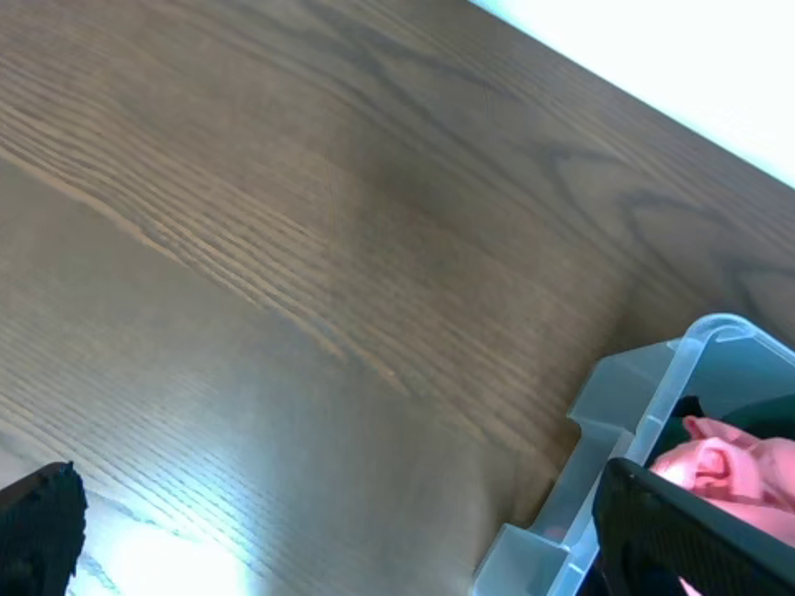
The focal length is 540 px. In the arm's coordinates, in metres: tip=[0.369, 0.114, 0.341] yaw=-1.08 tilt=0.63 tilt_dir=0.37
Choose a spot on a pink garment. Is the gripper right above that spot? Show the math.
Pink garment: at (761, 479)
Spot straight below the gripper: (283, 411)
Error right in the image ~ 0.245 m
Error up in the image ~ -0.025 m
Image right, in the arm's axes = (cos(yaw), sin(yaw)) = (cos(-1.08), sin(-1.08)) = (0.471, -0.882)
Image up, in the arm's axes = (-sin(yaw), cos(yaw)) = (0.882, 0.471)
Move = error right * image right + error up * image up = 0.245 * (0.471, -0.882) + (-0.025) * (0.882, 0.471) = (0.093, -0.228) m
New position = tip + move = (0.369, 0.114) + (0.093, -0.228) = (0.462, -0.114) m
Length of the move = sqrt(0.093**2 + (-0.228)**2) = 0.246 m
Lined up (within 0.02 m)? 0.246 >= 0.02, so no
